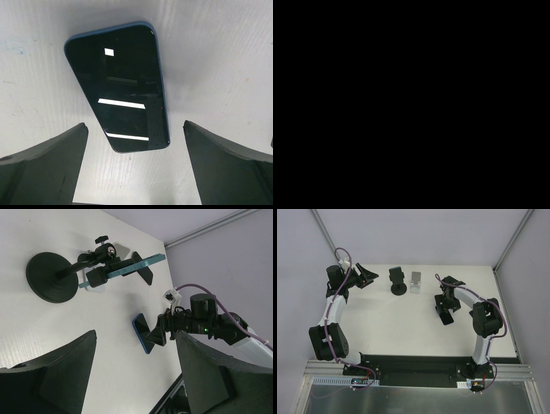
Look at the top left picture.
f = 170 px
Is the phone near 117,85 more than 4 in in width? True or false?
False
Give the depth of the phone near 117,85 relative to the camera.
5.8 in
